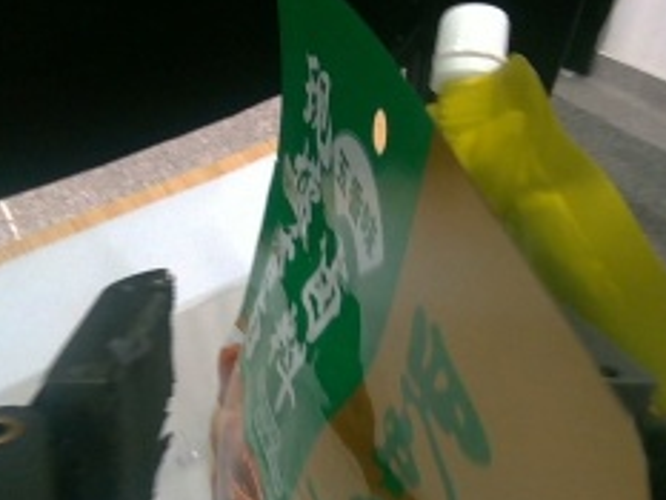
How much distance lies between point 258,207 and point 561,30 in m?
1.000

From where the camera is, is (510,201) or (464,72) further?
(464,72)

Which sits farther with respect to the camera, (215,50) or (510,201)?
(215,50)

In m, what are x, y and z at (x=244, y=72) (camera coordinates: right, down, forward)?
(-0.203, -0.399, 1.411)

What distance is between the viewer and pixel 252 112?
1.571 metres

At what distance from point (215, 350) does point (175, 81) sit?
45.47 inches

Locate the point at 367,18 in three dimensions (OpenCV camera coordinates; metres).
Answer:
(0.073, -0.522, 1.449)

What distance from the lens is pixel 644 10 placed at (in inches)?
63.99

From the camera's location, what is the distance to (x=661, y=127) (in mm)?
1660

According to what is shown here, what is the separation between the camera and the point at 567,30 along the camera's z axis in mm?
1223

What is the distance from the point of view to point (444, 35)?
192 millimetres

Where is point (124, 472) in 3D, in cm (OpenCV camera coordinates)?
(-2.6, 2.8, 7.4)

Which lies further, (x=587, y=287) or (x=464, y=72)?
(x=464, y=72)

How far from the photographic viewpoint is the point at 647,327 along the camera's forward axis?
105 millimetres

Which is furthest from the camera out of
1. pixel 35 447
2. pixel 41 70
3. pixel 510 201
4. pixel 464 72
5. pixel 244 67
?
pixel 244 67

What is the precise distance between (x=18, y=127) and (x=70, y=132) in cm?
10.4

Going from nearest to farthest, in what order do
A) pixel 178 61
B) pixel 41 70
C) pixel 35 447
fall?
pixel 35 447 → pixel 41 70 → pixel 178 61

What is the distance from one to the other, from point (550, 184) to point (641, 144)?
164.7 centimetres

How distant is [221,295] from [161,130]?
119.6 cm

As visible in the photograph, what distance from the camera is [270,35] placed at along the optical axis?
1.394m

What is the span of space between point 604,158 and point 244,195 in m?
1.343

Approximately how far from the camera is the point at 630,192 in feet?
4.871

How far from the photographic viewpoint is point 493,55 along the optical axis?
7.18 inches
